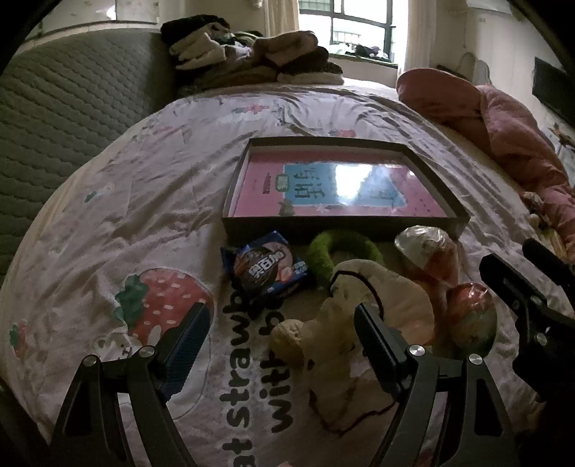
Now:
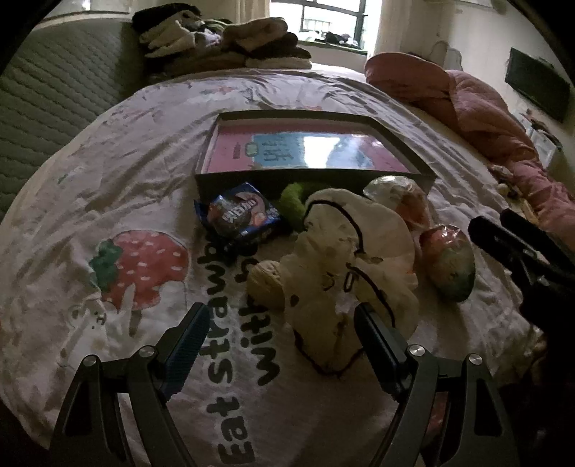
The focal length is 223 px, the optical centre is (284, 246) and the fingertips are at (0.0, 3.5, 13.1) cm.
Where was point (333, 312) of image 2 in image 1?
[347, 376]
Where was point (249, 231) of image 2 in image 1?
[275, 288]
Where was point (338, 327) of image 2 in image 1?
[348, 393]
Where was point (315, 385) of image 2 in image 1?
[321, 438]
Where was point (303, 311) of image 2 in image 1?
[319, 373]
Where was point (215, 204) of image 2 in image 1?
[242, 255]
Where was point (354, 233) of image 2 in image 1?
[376, 304]
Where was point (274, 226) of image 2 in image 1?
[300, 281]
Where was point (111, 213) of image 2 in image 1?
[137, 246]
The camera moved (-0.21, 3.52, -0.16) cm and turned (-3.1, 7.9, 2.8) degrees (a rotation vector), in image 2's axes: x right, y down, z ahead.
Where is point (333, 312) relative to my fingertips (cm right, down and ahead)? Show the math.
Same point in image 1: (347, 376)
Lens distortion: too large to triangulate
Depth by eye ~ 12.0 cm
Right of the camera ~ 2.8 cm
Down from the camera ~ 3.7 cm
From the fingertips = (right, down, depth) - fingertips = (2.8, 3.7, 12.0) - (0.0, 3.5, 13.1) = (2.8, 0.2, -1.1) cm
Would the fingertips close on that exact spot? maybe
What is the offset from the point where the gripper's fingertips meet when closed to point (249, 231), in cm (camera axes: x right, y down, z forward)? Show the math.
Same point in image 1: (275, 288)
Lens distortion: small
Corrected for the turn = (275, 288) rotated by (3.1, -7.9, -2.8) degrees = (246, 277)
Shift in y = 277 - 231 = 46 px
Pixels from centre = 277 - 246 = 31 px
Depth = (focal length * move down - pixels from centre * move ahead) / shift = (223 * 3.52 - 31 * (-0.16)) / 46 = (784.96 - (-4.96)) / 46 = 789.92 / 46 = 17.2 cm
Right of the camera = (x - centre x) * depth / focal length = (249 - 284) * 17.2 / 223 = -2.7 cm
Down from the camera = (y - centre y) * depth / focal length = (231 - 246) * 17.2 / 223 = -1.2 cm
From the fingertips = (right, down, depth) - fingertips = (-2.7, -1.2, 17.2) - (0.0, 3.5, 13.1) = (-2.7, -4.7, 4.1) cm
Would the fingertips close on that exact spot? no
